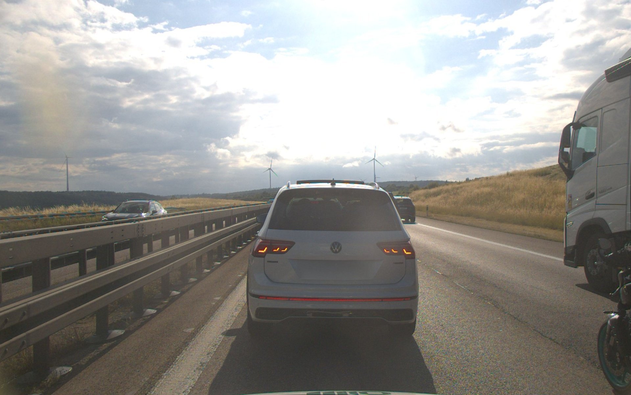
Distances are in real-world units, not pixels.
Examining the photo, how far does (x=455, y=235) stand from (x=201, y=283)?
1447 centimetres

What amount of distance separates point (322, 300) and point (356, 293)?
1.32 ft

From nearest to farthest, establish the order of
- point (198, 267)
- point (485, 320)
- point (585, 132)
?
point (485, 320)
point (585, 132)
point (198, 267)

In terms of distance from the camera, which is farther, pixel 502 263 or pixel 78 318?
pixel 502 263

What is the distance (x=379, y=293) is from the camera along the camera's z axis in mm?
5197

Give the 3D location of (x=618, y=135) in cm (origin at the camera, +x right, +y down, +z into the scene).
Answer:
(483, -91, 862)

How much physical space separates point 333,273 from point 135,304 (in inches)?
173

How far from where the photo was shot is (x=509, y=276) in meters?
10.3

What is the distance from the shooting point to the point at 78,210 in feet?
123

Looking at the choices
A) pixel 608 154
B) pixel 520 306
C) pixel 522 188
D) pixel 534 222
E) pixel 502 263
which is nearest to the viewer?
pixel 520 306

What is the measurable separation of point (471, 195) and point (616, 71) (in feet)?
175

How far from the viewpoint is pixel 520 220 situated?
32.7 m

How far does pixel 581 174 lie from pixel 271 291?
6.94m

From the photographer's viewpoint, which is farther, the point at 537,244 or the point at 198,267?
the point at 537,244

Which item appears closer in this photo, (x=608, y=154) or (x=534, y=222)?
(x=608, y=154)

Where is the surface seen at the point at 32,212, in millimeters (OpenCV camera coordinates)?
(-19066, 1116, 35093)

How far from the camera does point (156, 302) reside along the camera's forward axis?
8250 millimetres

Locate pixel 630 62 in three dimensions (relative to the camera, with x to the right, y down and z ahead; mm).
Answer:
(4797, -1938, 8211)

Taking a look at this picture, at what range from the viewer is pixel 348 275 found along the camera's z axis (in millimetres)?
5281

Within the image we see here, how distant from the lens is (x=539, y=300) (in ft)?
26.4

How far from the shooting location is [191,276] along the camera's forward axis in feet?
36.5

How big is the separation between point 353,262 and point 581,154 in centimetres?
647

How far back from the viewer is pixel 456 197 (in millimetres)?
67825
